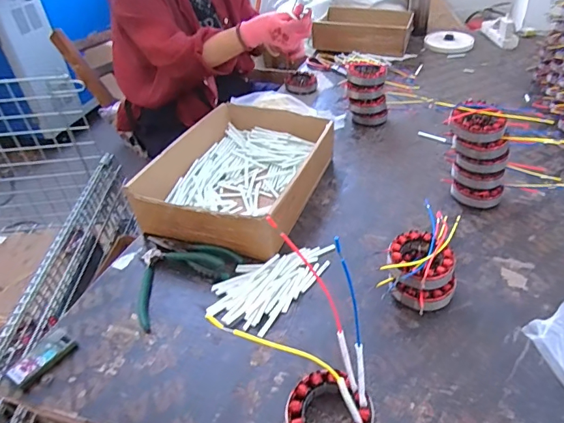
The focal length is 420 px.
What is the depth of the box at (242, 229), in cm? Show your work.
Opposite edges: (125, 184), (318, 184)
Physical size ≈ 34.6 cm
Size in pixels = 318 − 125 = 193 px
Distance = focal length × physical size / size in pixels = 420 × 34.6 / 193 = 75.3 cm
